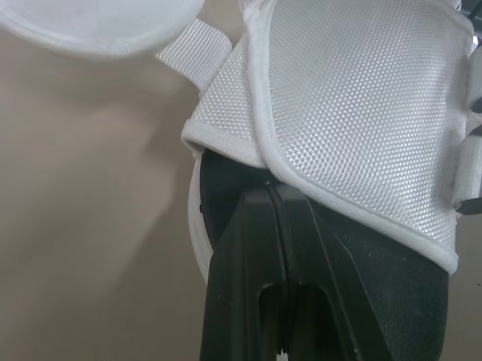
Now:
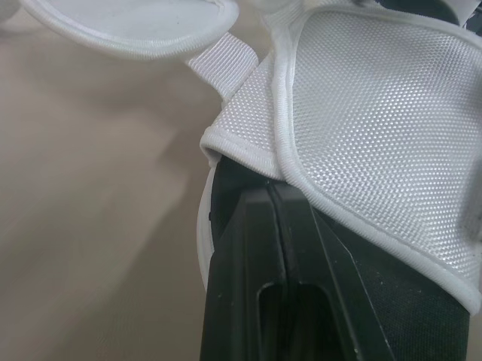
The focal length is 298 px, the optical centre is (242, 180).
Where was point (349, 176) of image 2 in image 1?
[329, 160]
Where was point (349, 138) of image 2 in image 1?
[327, 122]
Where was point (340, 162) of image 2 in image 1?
[320, 146]
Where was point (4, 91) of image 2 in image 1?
out of view
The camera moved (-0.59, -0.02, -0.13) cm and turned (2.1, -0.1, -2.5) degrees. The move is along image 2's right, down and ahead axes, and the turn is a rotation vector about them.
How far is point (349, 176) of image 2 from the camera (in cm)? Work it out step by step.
In image 1: (329, 160)
Lens distortion: small
Corrected for the turn = (329, 160) rotated by (-2.1, 0.1, 2.5) degrees = (330, 175)
Parallax in x = 330 - 349 = -19 px
Pixels from centre = 330 - 242 = 88 px
Depth = (focal length * move right - pixels from centre * move ahead) / parallax = (298 * (-0.59) - 88 * (-0.13)) / (-19) = (-175.82 - (-11.44)) / (-19) = -164.38 / (-19) = 8.7 cm
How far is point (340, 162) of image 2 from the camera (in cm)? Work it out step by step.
In image 1: (320, 146)
Lens distortion: small
Corrected for the turn = (320, 146) rotated by (-2.1, 0.1, 2.5) degrees = (321, 160)
Parallax in x = 321 - 340 = -19 px
Pixels from centre = 321 - 242 = 79 px
Depth = (focal length * move right - pixels from centre * move ahead) / parallax = (298 * (-0.59) - 79 * (-0.13)) / (-19) = (-175.82 - (-10.27)) / (-19) = -165.55 / (-19) = 8.7 cm
